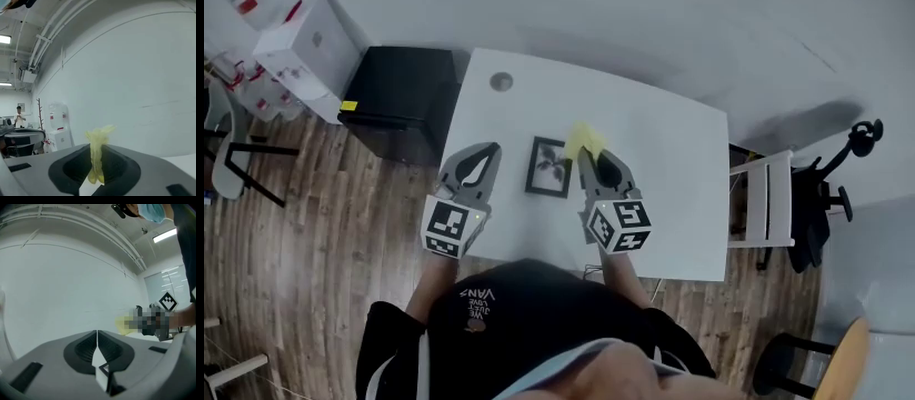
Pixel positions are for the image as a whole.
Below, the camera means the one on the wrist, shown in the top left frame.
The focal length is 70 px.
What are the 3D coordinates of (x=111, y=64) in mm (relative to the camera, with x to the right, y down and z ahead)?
(153, -395, 802)

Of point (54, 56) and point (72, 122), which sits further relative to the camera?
point (54, 56)

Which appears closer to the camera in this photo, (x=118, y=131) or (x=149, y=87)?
(x=149, y=87)

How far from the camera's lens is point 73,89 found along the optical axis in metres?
1.159

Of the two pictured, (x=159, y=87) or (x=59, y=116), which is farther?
(x=59, y=116)

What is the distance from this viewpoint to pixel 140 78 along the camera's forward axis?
0.611m

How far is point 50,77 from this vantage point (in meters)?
1.846

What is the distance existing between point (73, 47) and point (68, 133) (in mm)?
1667

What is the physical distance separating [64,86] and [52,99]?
0.615 m

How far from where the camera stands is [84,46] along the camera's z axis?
3.663 ft

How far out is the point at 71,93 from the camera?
1.176 metres

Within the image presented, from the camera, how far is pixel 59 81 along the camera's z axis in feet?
4.821

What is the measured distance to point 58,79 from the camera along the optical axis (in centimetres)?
151.4

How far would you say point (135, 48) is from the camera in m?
0.649

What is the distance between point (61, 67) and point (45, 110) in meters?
1.457

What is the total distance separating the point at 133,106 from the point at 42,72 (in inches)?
129.00

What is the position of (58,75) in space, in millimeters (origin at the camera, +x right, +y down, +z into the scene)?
(-913, -547, 1543)
